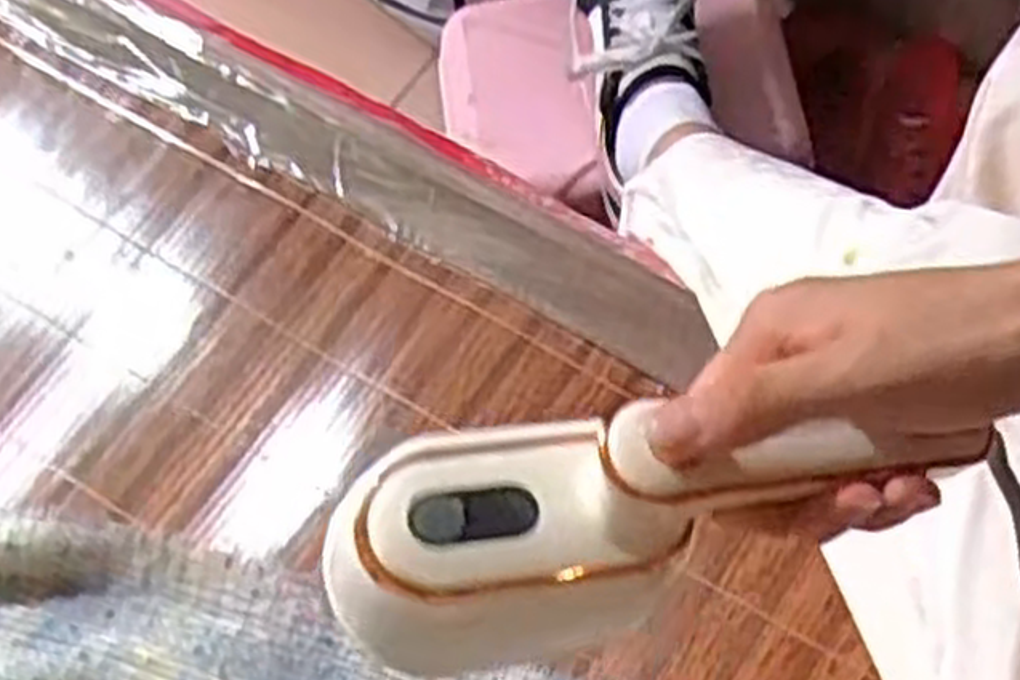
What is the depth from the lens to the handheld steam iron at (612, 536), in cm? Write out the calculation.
Edge pixels: (323, 562), (984, 453)
Actual size parallel to the image plane ≈ 20.6 cm
Size in the image = sqrt((984 - 323)^2 + (562 - 453)^2) = 670 px
Focal length ≈ 1240 px
Distance = focal length * actual size / size in the image = 1240 * 20.6 / 670 = 38.1 cm
